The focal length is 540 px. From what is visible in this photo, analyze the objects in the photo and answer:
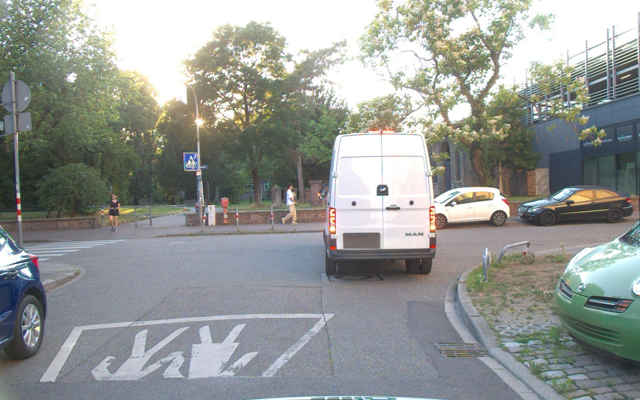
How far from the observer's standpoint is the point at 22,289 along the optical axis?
16.9 feet

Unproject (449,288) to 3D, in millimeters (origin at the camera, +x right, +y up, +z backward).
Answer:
(2058, -1446, -8932)

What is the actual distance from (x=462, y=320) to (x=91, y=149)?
106 ft

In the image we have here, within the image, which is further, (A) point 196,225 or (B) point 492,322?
(A) point 196,225

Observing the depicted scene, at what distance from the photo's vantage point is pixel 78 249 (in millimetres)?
18397

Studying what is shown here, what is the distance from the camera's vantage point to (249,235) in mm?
21143

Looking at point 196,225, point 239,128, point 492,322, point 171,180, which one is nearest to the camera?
point 492,322

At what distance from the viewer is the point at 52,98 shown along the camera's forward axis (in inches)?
1025

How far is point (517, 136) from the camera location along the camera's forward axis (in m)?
33.8

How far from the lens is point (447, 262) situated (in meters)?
12.1

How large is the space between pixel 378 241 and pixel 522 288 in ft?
8.13

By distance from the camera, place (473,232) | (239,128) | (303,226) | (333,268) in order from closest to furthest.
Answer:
(333,268) → (473,232) → (303,226) → (239,128)

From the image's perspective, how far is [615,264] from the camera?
15.8 ft

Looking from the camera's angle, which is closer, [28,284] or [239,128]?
[28,284]

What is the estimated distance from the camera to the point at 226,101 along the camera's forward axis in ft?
135

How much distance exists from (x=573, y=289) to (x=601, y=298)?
50 centimetres

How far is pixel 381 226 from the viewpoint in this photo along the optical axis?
935cm

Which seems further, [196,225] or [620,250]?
[196,225]

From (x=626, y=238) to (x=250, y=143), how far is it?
3605 centimetres

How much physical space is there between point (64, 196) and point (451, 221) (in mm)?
18934

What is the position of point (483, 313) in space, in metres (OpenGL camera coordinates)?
(1.94, -1.36, -6.59)

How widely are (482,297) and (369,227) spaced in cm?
244

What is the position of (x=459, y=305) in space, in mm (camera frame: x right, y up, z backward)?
(1897, -1466, -7612)
